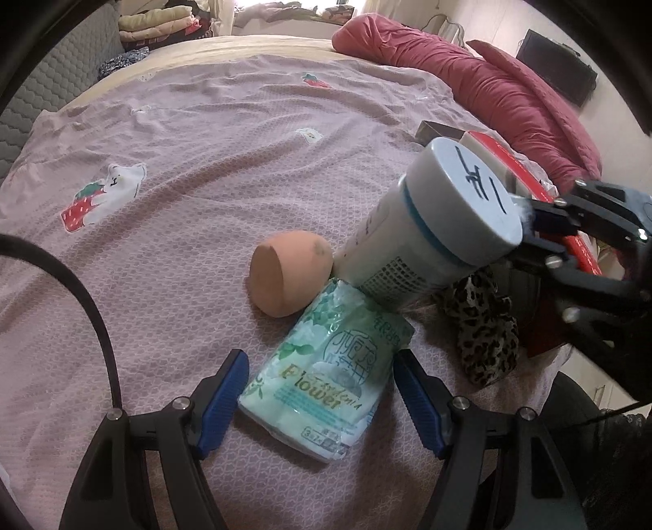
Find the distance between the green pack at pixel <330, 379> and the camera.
I'd say 9.0 cm.
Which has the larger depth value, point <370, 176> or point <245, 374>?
Point <370, 176> is further away.
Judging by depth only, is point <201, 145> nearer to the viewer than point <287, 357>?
nope
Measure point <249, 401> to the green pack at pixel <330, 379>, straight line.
It's about 3.3 cm.
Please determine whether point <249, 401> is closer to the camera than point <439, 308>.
yep
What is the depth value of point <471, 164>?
Roughly 7.3 cm.
